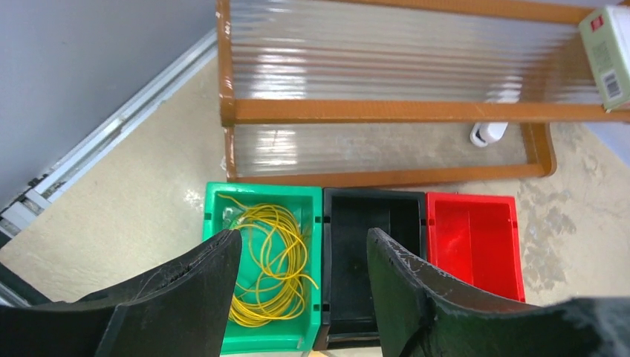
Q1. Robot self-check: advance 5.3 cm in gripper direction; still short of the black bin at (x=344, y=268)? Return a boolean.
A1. true

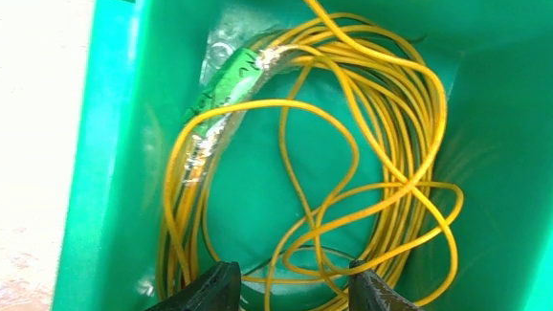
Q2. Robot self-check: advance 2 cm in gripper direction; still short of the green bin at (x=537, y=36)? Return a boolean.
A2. true

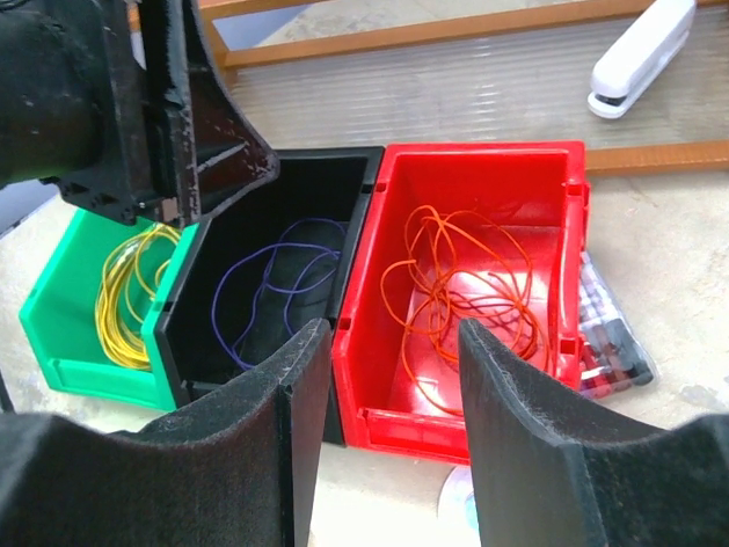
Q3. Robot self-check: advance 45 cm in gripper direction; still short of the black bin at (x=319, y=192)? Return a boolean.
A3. false

